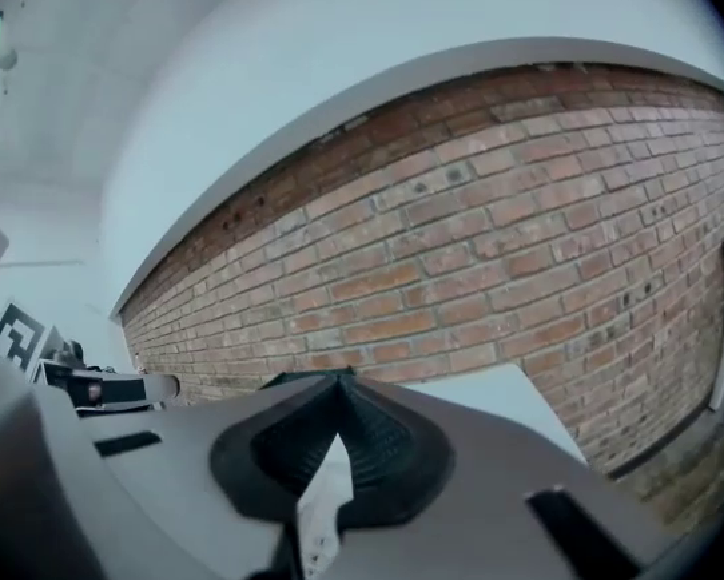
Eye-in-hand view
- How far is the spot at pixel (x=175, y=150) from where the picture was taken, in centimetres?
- From the lens, the spot at pixel (x=175, y=150) is about 48.8 centimetres away.
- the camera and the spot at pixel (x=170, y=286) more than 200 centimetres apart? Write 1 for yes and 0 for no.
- 0
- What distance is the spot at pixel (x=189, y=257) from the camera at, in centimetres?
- The range from the camera to the spot at pixel (x=189, y=257) is 71.2 centimetres.
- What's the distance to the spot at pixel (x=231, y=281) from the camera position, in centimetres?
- Along the camera's viewing axis, the spot at pixel (x=231, y=281) is 63.8 centimetres out.
